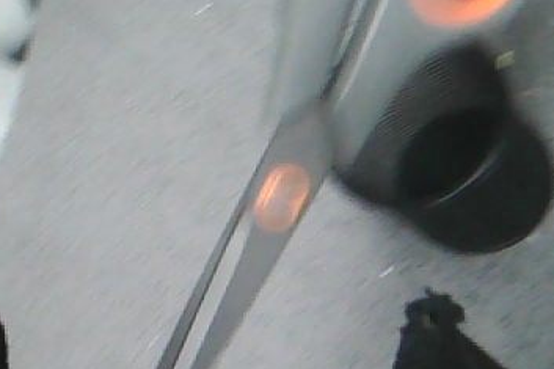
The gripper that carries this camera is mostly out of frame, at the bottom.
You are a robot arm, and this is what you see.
Based on this wrist cam shot, is the scissors left of where the TCP is now?
a) Yes
b) No
Answer:
b
Tell me the along-axis distance from the gripper's tips to the scissors.
a) 5.6 centimetres
b) 12.0 centimetres
c) 55.4 centimetres
d) 25.8 centimetres
Answer:
b
In the wrist-mounted camera's picture, how far above or below the tool's aim does the scissors appear?
a) 2.1 centimetres down
b) 2.1 centimetres up
Answer:
b
